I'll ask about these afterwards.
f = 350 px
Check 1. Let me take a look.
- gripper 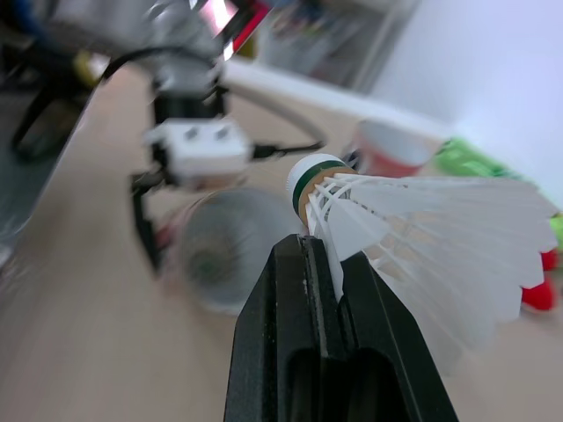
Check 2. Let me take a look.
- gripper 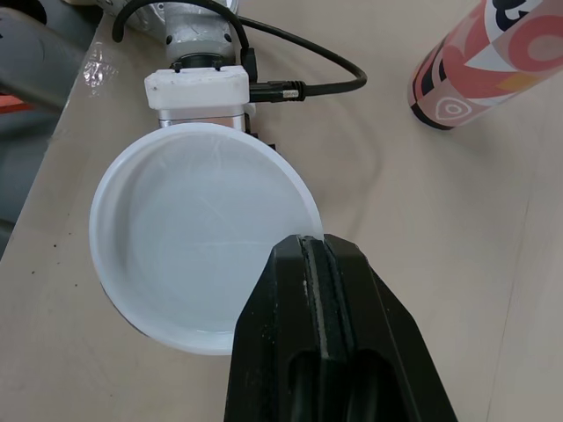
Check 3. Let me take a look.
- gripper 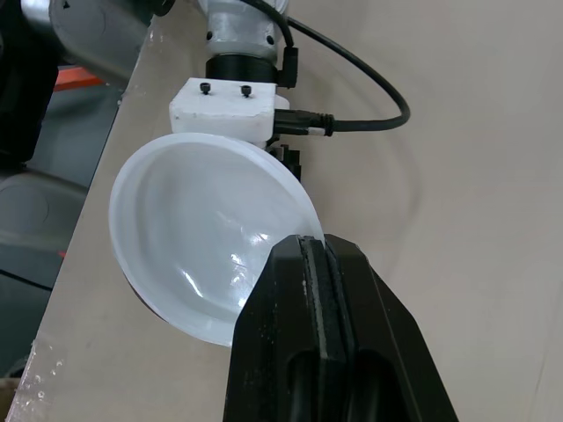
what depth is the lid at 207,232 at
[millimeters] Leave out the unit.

121

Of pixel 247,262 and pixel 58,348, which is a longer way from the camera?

pixel 58,348

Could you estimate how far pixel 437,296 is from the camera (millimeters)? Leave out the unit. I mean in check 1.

111

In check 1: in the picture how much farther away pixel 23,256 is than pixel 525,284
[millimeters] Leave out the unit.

155

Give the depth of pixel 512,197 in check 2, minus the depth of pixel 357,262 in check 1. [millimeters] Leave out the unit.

220

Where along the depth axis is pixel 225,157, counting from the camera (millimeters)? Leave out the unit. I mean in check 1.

214

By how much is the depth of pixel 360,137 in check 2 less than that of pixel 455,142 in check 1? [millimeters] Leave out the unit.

381

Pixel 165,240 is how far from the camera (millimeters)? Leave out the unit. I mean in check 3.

119

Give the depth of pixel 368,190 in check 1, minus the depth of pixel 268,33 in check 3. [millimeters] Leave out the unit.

-117

